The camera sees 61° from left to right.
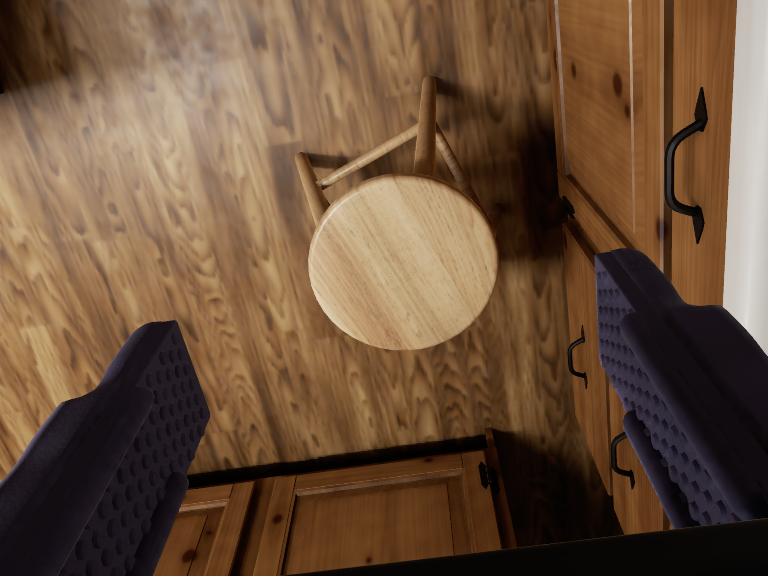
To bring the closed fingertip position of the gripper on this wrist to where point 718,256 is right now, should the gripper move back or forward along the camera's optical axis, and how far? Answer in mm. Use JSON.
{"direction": "forward", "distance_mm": 434}

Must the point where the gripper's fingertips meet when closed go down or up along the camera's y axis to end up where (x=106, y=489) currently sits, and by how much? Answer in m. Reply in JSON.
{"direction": "down", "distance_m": 0.022}

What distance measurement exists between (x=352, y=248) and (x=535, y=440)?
0.95m

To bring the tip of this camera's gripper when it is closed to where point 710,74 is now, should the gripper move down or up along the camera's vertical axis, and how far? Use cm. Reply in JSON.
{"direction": "up", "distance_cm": 19.1}

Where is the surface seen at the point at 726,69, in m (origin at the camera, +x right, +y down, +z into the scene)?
(0.271, -0.173, 0.517)

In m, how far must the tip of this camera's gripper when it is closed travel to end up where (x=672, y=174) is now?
0.53

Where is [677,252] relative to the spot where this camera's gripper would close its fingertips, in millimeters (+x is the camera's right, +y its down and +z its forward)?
(307, -49, 533)

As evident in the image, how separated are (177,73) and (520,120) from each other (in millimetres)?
699

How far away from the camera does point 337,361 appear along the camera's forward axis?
1.60m

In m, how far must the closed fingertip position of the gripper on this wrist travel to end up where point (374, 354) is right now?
1.44

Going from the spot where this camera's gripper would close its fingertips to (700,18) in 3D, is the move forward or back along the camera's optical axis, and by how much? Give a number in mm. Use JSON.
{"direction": "forward", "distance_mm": 395}

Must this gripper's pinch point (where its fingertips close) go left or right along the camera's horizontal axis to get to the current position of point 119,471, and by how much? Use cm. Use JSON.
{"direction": "left", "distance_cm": 4.8}

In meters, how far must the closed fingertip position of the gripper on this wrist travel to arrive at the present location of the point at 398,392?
1.50

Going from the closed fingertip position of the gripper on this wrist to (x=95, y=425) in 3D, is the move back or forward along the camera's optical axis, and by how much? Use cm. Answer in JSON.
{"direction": "back", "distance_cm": 3.7}

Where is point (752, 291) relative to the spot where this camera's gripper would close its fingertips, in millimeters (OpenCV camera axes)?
(276, -9, 339)

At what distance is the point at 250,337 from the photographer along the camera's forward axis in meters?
1.57

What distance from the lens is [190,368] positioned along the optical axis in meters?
0.15

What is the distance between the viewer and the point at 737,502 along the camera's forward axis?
0.258ft

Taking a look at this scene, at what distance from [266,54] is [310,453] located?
1.00 metres

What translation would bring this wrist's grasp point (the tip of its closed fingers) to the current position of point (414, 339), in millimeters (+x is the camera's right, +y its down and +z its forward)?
(48, 71, 895)
